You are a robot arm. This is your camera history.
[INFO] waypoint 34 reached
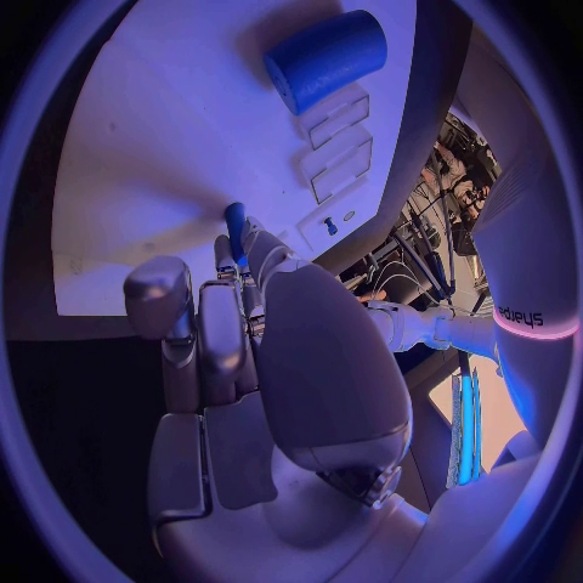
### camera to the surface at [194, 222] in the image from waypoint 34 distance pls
About 0.12 m from the camera.

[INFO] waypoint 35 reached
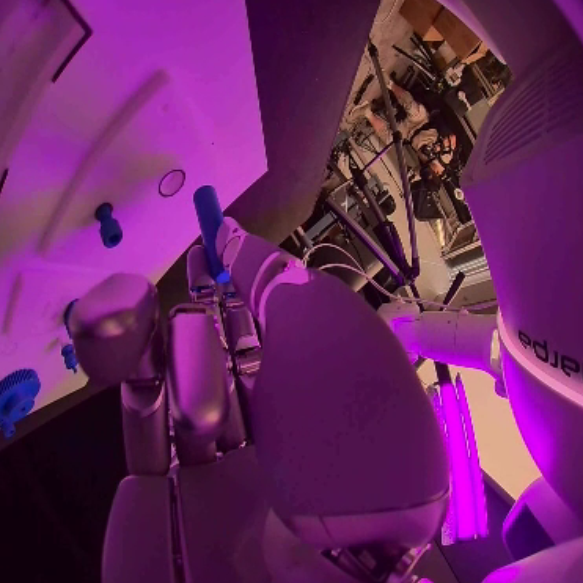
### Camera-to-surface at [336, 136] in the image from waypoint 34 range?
It's 0.11 m away.

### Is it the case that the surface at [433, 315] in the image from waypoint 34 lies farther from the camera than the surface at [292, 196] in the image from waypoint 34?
yes

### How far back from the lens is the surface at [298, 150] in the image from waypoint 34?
I'd say 0.12 m.

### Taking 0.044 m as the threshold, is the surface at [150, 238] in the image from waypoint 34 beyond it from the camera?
yes

